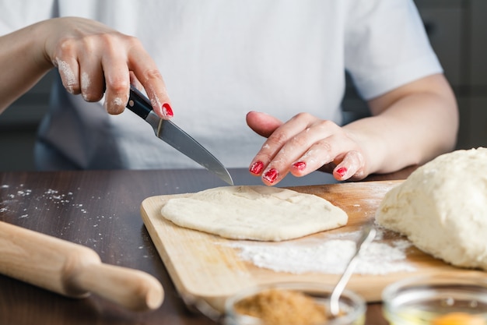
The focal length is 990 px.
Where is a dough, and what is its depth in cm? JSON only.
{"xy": [254, 213], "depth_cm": 104.5}
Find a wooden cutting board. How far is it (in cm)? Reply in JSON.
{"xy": [234, 274], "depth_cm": 89.7}
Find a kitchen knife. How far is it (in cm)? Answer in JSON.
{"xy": [176, 136], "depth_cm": 113.5}
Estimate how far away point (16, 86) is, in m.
1.322
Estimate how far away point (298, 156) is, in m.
1.134
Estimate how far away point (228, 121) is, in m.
1.488
